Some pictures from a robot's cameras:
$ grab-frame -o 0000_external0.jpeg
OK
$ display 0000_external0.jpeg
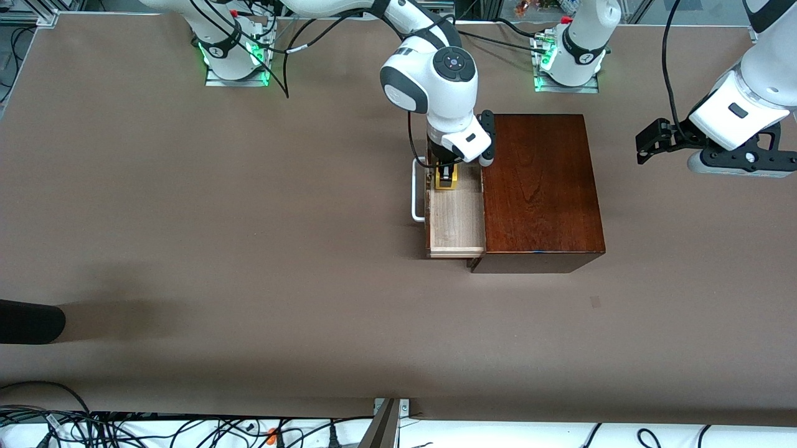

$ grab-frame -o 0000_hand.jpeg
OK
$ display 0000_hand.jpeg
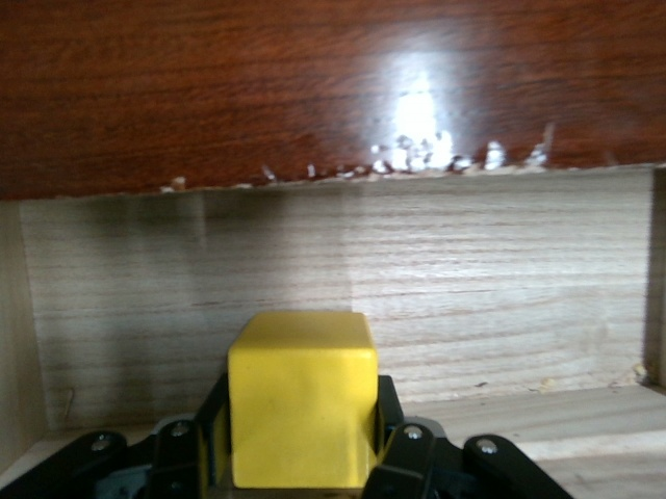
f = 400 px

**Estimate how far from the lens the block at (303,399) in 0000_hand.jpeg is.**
135 mm

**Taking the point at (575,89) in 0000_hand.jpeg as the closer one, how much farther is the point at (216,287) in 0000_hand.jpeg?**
83 mm

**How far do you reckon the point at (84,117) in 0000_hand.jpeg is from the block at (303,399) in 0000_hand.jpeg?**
103 mm

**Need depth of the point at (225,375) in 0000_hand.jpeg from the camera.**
152 mm

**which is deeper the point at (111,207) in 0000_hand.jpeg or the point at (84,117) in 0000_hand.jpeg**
The point at (111,207) in 0000_hand.jpeg

